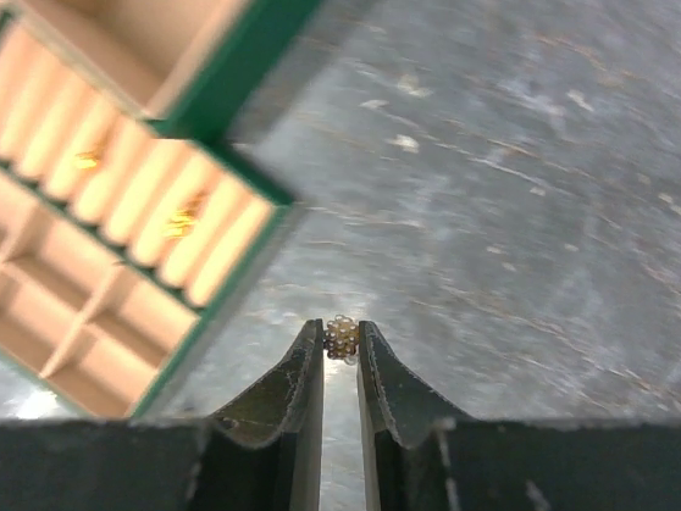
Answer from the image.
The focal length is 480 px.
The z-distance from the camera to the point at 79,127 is 21.7 centimetres.
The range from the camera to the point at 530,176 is 21.4 centimetres.
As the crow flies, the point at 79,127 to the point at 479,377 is 22.3 centimetres.
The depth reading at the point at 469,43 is 20.6 centimetres.
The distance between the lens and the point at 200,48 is 16.0 centimetres.
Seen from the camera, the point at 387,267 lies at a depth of 23.1 centimetres.
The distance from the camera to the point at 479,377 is 23.7 centimetres.
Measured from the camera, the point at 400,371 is 10.1 centimetres away.
